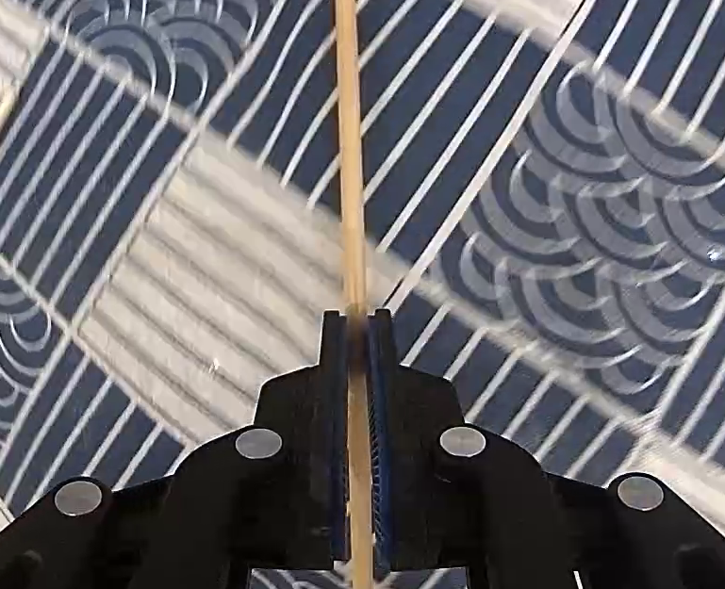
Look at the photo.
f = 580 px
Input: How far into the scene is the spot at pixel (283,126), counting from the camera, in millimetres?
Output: 145
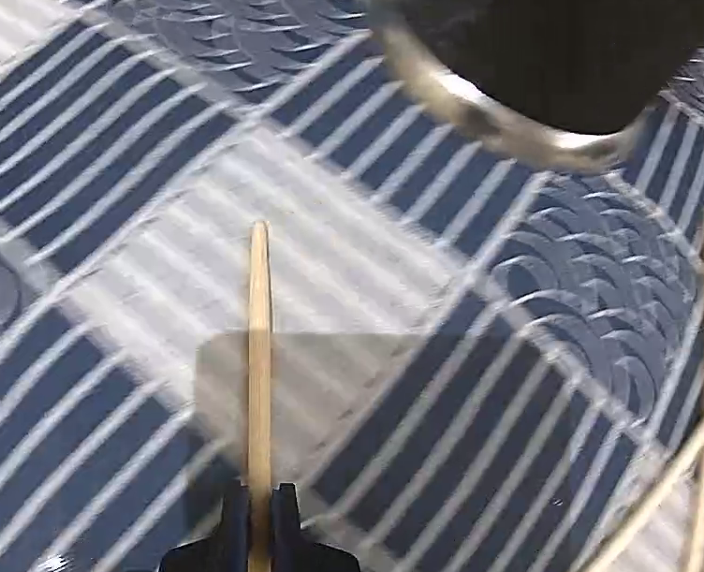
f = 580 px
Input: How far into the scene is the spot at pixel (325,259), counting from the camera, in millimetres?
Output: 142
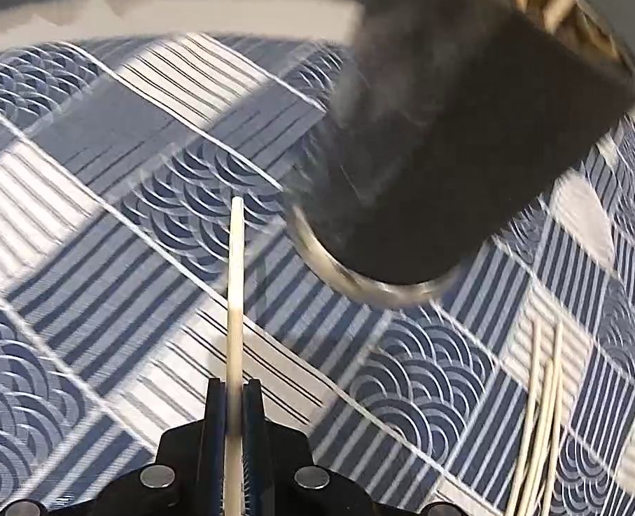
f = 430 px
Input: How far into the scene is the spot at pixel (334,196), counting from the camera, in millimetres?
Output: 194
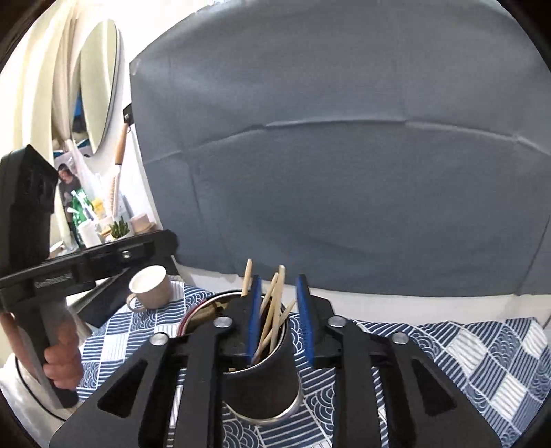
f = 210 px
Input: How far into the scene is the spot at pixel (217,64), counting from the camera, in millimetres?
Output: 280
